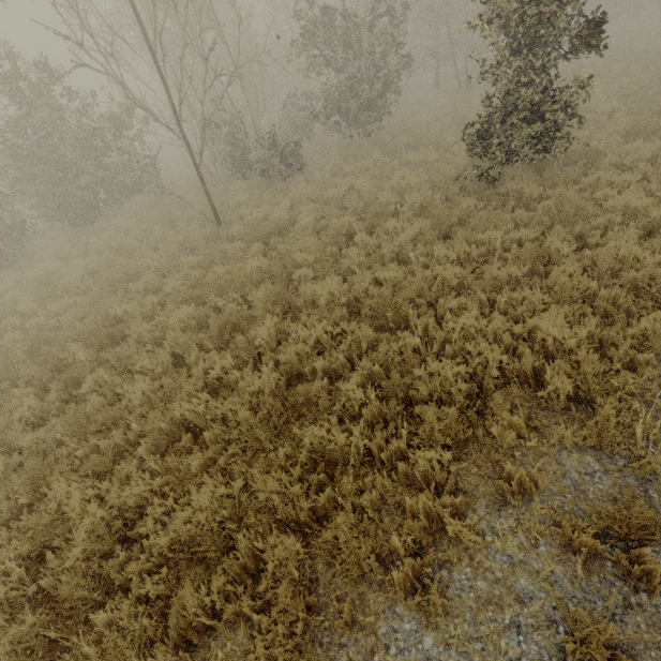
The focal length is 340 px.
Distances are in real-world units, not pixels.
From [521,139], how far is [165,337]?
27.2ft

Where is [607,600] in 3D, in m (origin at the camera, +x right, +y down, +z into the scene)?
(2.09, 2.04, 2.54)

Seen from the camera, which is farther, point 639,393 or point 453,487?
point 639,393

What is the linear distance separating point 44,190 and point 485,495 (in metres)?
18.7

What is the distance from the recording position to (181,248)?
1119 centimetres

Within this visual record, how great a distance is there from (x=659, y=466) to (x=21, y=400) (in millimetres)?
9354

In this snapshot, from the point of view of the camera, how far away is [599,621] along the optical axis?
2.30m

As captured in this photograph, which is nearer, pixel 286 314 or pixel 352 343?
pixel 352 343

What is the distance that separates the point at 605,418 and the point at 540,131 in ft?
19.9

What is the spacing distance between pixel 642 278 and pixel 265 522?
5.89 meters

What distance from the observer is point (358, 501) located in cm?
353

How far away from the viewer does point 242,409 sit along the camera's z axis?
420 centimetres

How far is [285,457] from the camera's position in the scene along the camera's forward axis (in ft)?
14.4

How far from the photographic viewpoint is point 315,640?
9.16 ft

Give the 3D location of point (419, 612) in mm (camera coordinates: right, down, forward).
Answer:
(725, 2298, 2758)

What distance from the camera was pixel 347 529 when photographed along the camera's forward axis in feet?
9.73

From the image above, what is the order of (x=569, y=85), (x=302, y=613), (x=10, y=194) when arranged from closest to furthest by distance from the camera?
1. (x=302, y=613)
2. (x=569, y=85)
3. (x=10, y=194)

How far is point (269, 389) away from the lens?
4.95 m

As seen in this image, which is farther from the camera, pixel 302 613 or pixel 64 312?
pixel 64 312

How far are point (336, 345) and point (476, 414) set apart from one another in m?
2.50

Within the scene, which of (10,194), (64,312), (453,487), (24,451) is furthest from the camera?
(10,194)

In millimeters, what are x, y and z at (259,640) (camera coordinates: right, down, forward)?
(-564, 2472, 2711)

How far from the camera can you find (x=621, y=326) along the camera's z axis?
15.1ft
